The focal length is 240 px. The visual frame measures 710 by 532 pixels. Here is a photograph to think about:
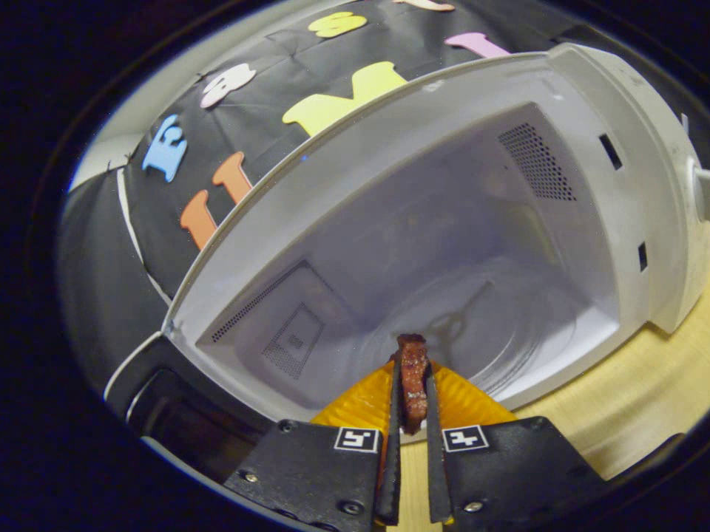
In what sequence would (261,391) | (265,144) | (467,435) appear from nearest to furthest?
(467,435) < (261,391) < (265,144)

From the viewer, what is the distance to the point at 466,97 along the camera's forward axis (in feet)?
0.20

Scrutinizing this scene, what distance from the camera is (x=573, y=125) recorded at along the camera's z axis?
58 millimetres

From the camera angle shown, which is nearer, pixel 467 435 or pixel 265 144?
pixel 467 435

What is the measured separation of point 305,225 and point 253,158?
0.64 metres

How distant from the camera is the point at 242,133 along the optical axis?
1.820ft

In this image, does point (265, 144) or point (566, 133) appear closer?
point (566, 133)

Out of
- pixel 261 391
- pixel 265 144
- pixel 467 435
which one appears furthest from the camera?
pixel 265 144

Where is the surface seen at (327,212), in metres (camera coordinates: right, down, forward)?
(-0.011, -0.023, 0.089)

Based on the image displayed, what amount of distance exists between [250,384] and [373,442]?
4.43 inches

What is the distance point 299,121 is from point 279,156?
12.7cm

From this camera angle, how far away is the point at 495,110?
0.06 metres

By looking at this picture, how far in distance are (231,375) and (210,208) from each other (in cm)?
68.1

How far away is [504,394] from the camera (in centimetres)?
12.3

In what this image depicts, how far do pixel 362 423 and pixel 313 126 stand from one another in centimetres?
67.9

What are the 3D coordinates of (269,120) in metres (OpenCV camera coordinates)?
(-0.284, -0.481, 0.540)

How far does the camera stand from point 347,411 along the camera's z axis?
0.08 meters

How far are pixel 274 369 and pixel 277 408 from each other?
0.04 metres

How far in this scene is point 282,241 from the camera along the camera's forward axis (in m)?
0.10

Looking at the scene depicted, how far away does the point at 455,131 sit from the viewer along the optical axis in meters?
0.07

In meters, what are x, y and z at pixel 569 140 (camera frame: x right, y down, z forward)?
(0.105, -0.079, 0.067)

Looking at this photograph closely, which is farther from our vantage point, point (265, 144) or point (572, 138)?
point (265, 144)

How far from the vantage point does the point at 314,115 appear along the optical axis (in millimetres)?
519
